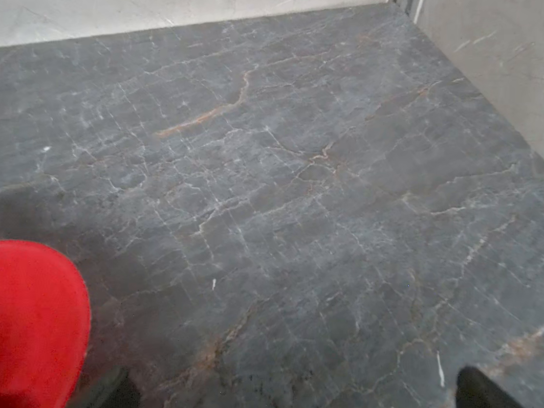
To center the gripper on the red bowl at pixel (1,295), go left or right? left
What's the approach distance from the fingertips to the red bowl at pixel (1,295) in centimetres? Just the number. 5.1
